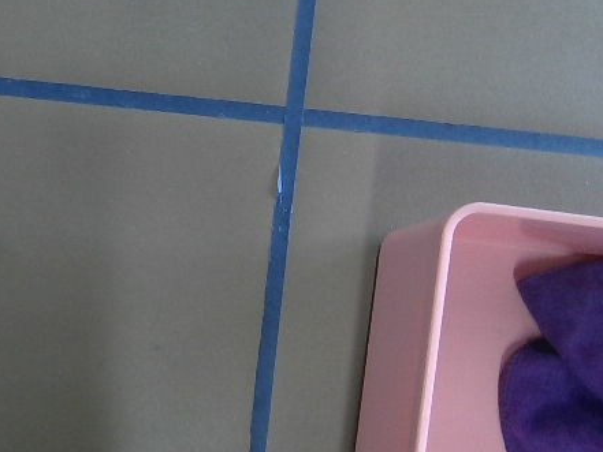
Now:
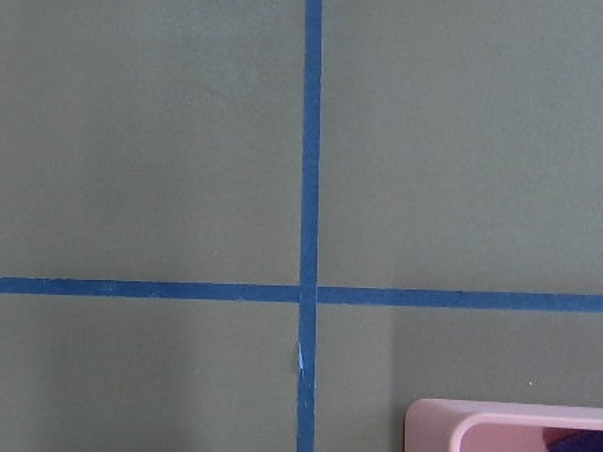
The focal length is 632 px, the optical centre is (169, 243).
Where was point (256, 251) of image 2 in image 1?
[243, 66]
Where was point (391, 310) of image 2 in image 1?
[377, 138]
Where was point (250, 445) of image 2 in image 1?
[220, 269]
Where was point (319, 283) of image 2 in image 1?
[306, 105]
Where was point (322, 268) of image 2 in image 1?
[310, 90]
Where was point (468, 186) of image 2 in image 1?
[468, 14]
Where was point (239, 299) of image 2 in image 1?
[221, 116]
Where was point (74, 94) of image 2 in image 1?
out of view
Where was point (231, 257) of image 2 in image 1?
[216, 70]
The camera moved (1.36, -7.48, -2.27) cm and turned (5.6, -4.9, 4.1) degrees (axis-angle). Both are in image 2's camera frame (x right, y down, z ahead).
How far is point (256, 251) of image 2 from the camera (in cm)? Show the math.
Match in image 1: (243, 66)
Lens distortion: small
Without the rotation = (243, 66) rotated by (-5.6, 4.9, -4.1) degrees = (286, 123)
Parallax in y = 123 - 251 = -128 px
Pixels from centre = 123 - 243 = -120 px
Depth = (focal length * move down - pixels from centre * move ahead) / parallax = (632 * (-7.48) - (-120) * (-2.27)) / (-128) = (-4727.36 - 272.4) / (-128) = -4999.76 / (-128) = 39.1 cm
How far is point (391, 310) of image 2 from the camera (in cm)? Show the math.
Match in image 1: (377, 138)
Lens distortion: small
Without the rotation = (377, 138) rotated by (-5.6, 4.9, -4.1) degrees = (430, 182)
Parallax in y = 182 - 310 = -128 px
Pixels from centre = 182 - 243 = -61 px
Depth = (focal length * move down - pixels from centre * move ahead) / parallax = (632 * (-7.48) - (-61) * (-2.27)) / (-128) = (-4727.36 - 138.47) / (-128) = -4865.83 / (-128) = 38.0 cm
